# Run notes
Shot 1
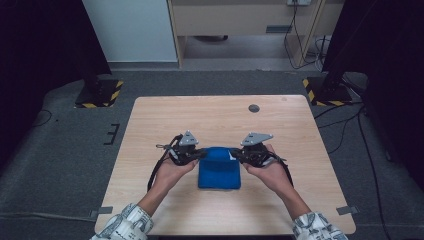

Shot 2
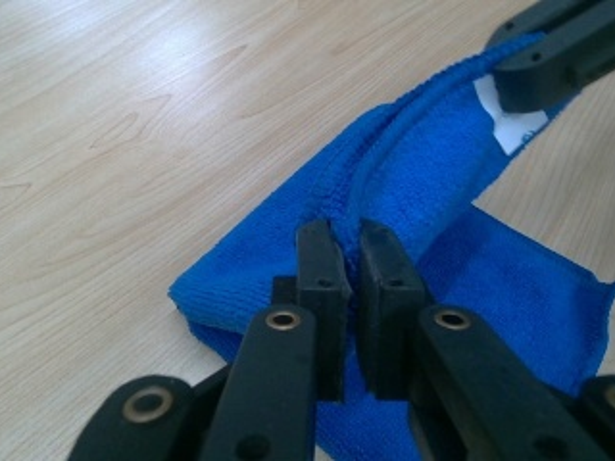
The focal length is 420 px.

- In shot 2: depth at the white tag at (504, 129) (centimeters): 14.5
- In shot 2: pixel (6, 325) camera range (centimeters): 18.3
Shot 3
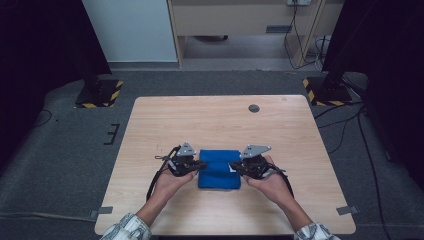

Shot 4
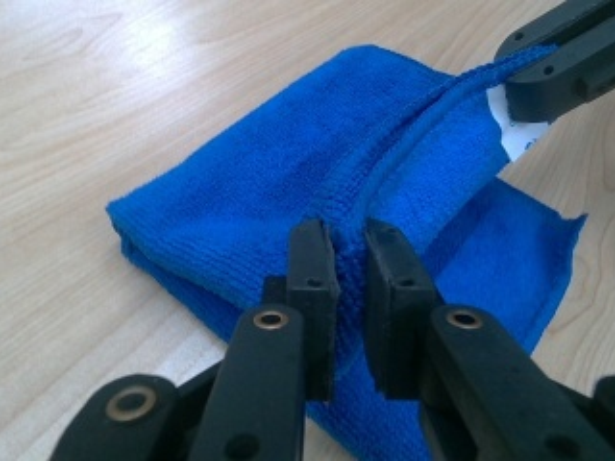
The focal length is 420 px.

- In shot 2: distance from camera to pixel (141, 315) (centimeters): 18.9
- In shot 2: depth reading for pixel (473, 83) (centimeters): 13.9
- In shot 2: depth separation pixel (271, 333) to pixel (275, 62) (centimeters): 22.7
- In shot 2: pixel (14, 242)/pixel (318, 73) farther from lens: pixel (318, 73)
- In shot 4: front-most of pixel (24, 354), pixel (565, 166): pixel (24, 354)
